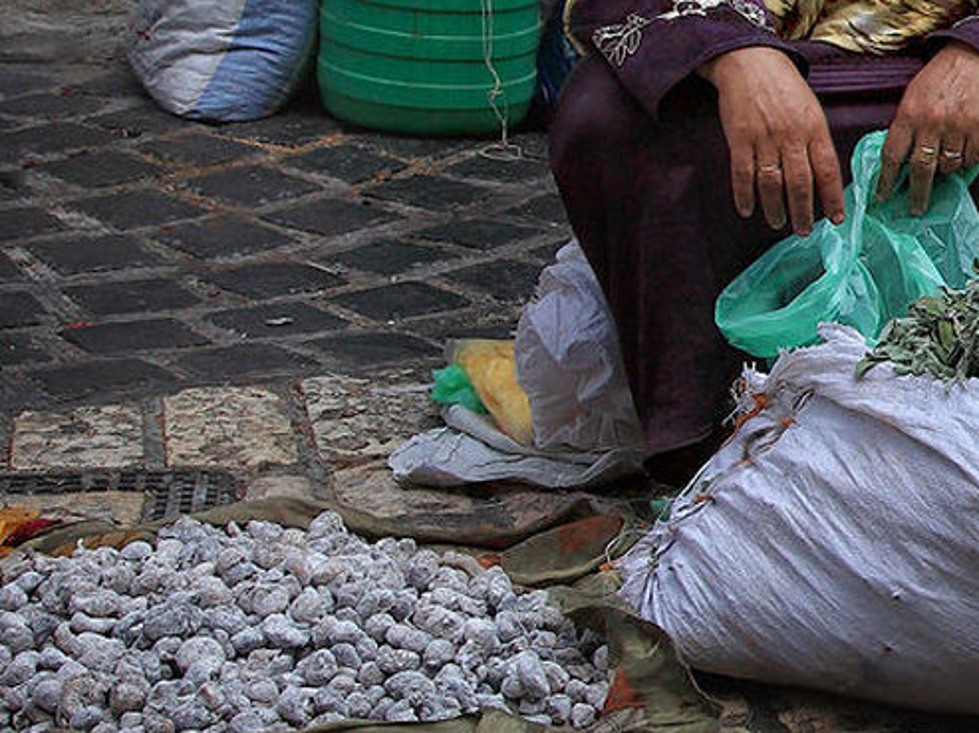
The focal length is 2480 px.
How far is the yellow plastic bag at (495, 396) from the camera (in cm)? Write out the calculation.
Edge pixels: (493, 340), (520, 444)
Physical size: about 15.8 cm
Size in pixels = sqrt((520 - 493)^2 + (444 - 340)^2) = 107 px
Distance = focal length * physical size / size in pixels = 2480 * 15.8 / 107 = 366.2 cm
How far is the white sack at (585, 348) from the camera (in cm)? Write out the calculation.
Edge pixels: (570, 242), (622, 451)
Physical size: about 30.5 cm
Size in pixels = sqrt((622 - 570)^2 + (451 - 242)^2) = 215 px
Distance = focal length * physical size / size in pixels = 2480 * 30.5 / 215 = 351.8 cm
